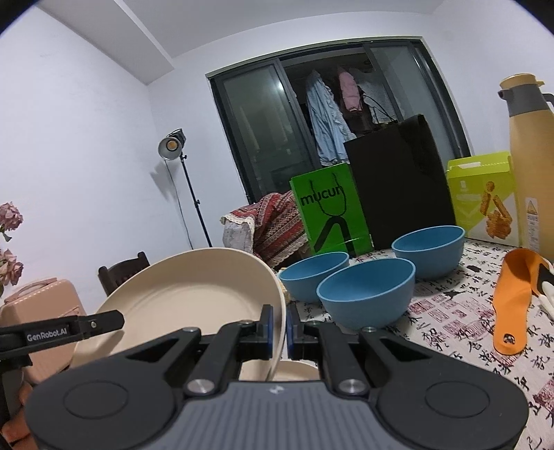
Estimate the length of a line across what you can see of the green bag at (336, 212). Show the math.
Physical size ≈ 17.6 cm
Edge pixels: (303, 223), (360, 205)
Size in pixels = sqrt((360 - 303)^2 + (223 - 205)^2) = 60 px
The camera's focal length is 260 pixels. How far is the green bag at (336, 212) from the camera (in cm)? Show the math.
Distance from the camera = focal length * physical size / size in pixels = 260 * 17.6 / 60 = 76.3 cm
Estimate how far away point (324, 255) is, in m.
0.59
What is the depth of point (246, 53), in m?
1.92
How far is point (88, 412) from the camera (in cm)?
3.6
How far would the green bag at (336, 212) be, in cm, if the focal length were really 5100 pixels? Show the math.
Distance from the camera = focal length * physical size / size in pixels = 5100 * 17.6 / 60 = 1496.0 cm
